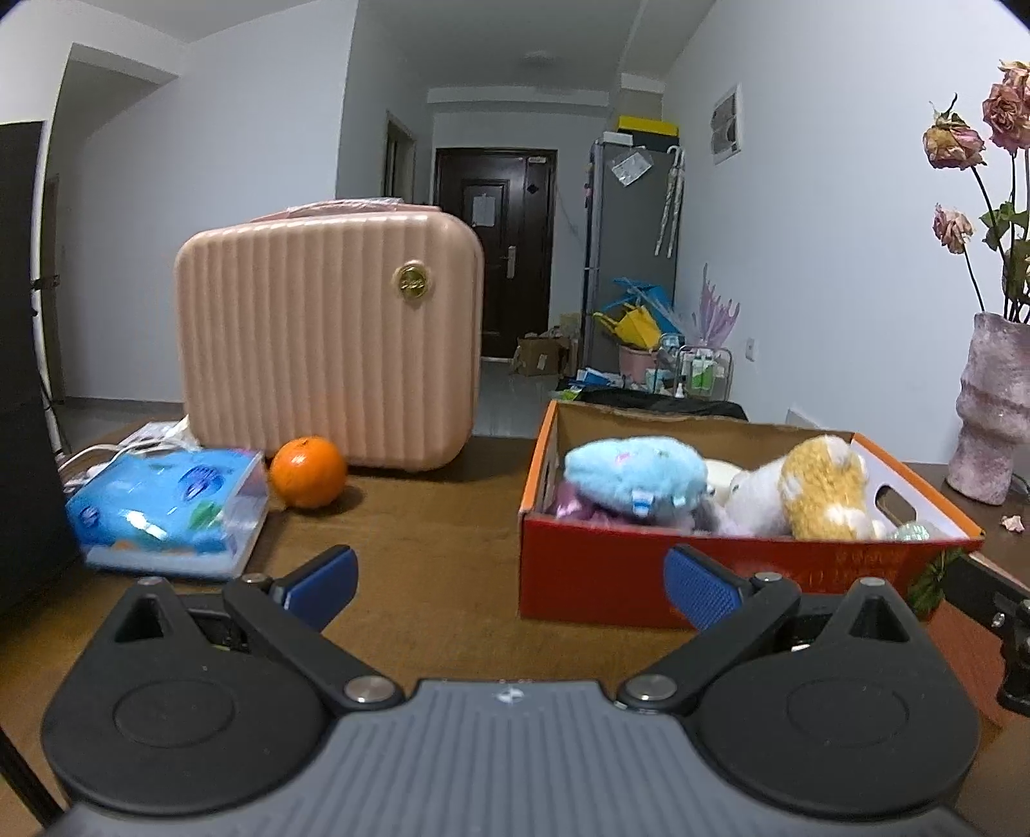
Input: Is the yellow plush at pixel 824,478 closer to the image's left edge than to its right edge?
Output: no
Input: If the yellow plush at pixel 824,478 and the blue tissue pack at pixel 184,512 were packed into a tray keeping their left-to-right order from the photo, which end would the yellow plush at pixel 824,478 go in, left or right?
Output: right
